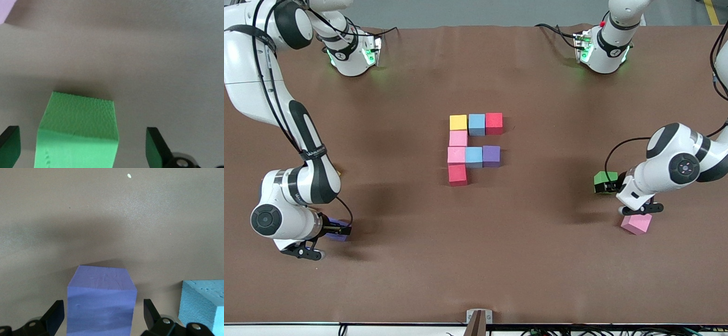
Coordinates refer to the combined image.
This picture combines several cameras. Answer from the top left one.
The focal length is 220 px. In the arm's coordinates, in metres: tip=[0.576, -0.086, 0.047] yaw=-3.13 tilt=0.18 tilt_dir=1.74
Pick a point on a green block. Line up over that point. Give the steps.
Green block: pixel (77, 145)
Where the gripper would land: (82, 139)
Gap right in the image ~ -0.004 m
Gap up in the image ~ 0.002 m
Image right, in the arm's axes = (cos(yaw), sin(yaw)) = (cos(-3.13), sin(-3.13)) = (-1.000, -0.012)
Image up, in the arm's axes = (-sin(yaw), cos(yaw)) = (0.012, -1.000)
Move = gap right * image right + gap up * image up = -0.004 * (-1.000, -0.012) + 0.002 * (0.012, -1.000) = (0.004, -0.002) m
New position = tip + move = (0.576, -0.086) + (0.004, -0.002) = (0.580, -0.088) m
Distance to move = sqrt(0.004**2 + (-0.002)**2) = 0.004 m
Lined up before the move (within 0.02 m)? 0.004 < 0.02, so yes
